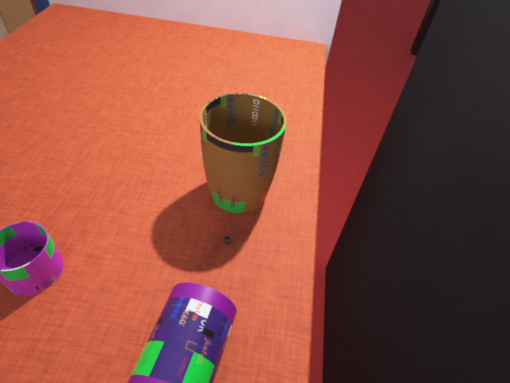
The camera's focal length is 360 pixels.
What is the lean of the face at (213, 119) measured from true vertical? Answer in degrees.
1
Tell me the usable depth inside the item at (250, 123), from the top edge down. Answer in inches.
4.7
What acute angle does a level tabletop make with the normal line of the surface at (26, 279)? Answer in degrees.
0
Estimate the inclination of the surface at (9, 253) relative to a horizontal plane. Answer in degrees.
89
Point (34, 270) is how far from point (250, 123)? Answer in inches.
11.3
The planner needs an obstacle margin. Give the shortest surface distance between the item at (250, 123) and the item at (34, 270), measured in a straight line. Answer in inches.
7.0
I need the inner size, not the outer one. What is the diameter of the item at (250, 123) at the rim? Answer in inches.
3.6
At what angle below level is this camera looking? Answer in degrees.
47
